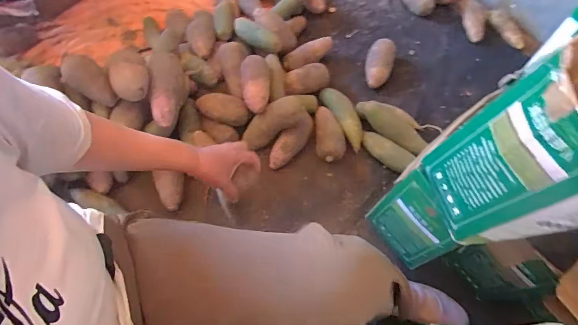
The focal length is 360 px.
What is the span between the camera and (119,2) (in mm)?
1125

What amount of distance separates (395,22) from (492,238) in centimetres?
90.3

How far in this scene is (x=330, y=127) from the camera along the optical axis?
906mm

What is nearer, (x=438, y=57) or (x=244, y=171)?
(x=244, y=171)

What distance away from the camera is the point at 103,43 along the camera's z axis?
102.0 cm

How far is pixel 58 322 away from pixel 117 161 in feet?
0.841

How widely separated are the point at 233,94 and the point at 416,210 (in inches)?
20.26

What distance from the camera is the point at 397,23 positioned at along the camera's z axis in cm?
117.5

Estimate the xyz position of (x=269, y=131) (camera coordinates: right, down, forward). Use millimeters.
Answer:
(-48, -76, 882)

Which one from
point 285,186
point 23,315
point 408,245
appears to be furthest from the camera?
point 285,186

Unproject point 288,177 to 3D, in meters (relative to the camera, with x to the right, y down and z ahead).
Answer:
(-0.002, 0.040, 0.910)

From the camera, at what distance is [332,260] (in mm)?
381

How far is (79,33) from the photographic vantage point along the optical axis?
1045mm

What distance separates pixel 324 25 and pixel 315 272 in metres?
0.971

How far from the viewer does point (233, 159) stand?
58.2 centimetres

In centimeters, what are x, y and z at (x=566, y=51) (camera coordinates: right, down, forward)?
(25.6, -10.2, 33.0)

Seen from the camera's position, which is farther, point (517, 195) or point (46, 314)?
point (517, 195)

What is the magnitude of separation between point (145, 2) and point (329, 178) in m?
0.826

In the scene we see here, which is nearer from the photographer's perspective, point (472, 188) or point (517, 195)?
point (517, 195)

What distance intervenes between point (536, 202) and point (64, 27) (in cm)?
121.8

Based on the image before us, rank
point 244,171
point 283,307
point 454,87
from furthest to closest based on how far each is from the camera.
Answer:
point 454,87 > point 244,171 > point 283,307

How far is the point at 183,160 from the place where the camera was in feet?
1.699

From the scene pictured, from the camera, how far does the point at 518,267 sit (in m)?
0.616
